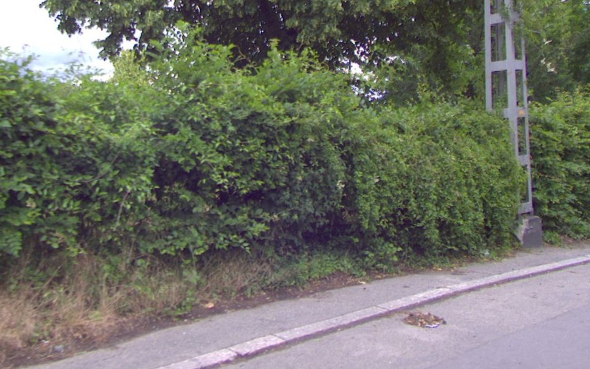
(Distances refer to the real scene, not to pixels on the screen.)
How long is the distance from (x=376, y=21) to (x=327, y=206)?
566 centimetres

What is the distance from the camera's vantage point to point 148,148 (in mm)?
4819

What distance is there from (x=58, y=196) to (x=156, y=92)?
1.38 meters

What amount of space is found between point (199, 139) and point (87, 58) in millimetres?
1169

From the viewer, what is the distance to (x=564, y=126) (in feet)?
34.7

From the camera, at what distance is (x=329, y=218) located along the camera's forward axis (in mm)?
7134

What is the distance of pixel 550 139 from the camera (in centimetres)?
992

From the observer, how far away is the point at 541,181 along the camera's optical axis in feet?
32.9

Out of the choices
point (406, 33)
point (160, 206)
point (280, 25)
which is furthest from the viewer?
point (406, 33)

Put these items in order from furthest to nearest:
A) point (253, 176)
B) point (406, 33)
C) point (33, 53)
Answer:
point (406, 33) > point (253, 176) > point (33, 53)

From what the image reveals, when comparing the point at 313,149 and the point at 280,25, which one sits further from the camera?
the point at 280,25

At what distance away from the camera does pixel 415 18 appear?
11.1 metres

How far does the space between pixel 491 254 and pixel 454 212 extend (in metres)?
1.05

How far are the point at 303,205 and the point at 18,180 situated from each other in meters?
2.94

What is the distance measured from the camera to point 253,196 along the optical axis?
6.51 metres

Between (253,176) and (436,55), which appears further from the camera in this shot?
(436,55)

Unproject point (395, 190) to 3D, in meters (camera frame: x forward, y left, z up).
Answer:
(7.07, -1.08, -0.05)

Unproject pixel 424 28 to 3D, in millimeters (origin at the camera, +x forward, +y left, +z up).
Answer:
(13255, -2646, 3142)

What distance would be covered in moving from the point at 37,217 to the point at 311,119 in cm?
289

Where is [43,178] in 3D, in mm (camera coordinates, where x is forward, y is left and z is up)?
(4236, 1851, 30)

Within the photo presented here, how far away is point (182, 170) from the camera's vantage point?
18.9 feet

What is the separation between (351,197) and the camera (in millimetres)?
7094
